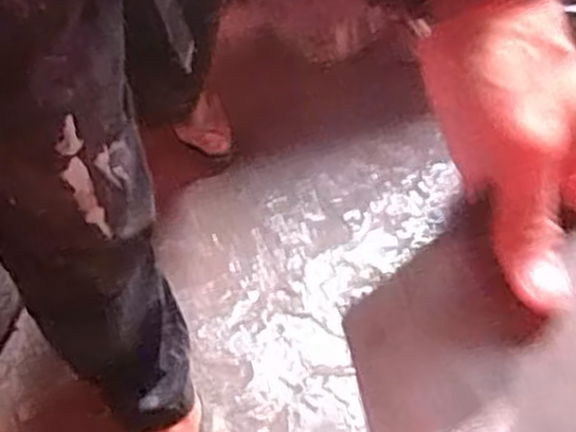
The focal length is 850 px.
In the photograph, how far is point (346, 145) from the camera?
4.565ft

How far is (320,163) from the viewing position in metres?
1.372

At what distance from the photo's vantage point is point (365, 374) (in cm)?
38.0

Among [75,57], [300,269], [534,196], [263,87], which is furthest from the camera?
[263,87]

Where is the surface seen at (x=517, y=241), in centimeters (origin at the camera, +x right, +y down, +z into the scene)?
(9.3, 1.1, 34.6)

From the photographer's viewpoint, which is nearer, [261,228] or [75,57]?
[75,57]

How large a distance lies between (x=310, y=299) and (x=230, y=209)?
0.668 feet

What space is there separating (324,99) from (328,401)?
0.573 meters

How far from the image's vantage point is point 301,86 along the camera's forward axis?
57.99 inches

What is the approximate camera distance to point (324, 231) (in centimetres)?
126.8

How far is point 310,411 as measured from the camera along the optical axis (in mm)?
1086

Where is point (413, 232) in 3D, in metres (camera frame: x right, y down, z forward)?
(0.187, 0.025, 1.269)

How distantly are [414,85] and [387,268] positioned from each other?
14.47 inches

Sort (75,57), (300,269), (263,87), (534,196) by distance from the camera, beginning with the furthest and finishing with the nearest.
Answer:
(263,87) > (300,269) > (75,57) > (534,196)

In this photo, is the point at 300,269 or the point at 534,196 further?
the point at 300,269

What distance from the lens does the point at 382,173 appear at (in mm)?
1345

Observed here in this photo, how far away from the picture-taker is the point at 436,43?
1.229 ft

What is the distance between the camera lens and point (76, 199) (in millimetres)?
625

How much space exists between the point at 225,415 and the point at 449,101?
30.47 inches

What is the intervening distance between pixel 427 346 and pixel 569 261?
0.231ft

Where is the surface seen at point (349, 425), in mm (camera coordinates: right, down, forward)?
(78, 263, 1061)

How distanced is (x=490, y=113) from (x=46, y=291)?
0.505 metres
